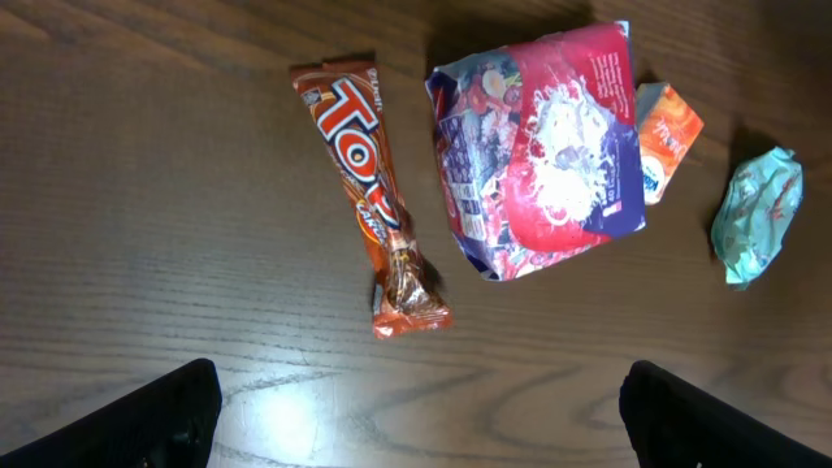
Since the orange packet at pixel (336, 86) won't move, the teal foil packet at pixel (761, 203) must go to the left in the image to meet it.
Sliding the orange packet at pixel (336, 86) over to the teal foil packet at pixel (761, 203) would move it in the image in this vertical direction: down.
